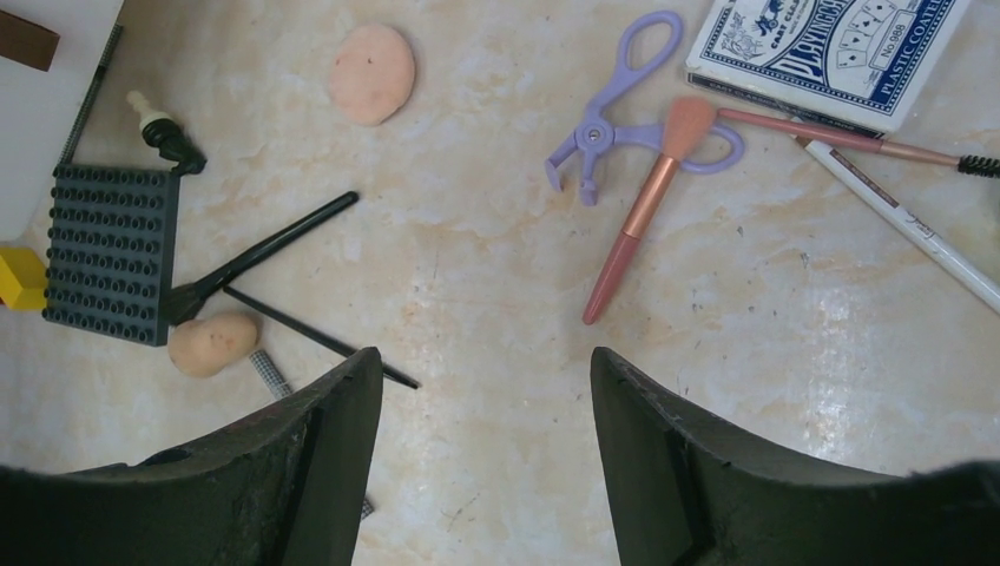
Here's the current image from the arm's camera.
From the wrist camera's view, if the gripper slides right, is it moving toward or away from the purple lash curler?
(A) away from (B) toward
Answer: B
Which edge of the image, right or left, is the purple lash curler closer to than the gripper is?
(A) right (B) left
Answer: A
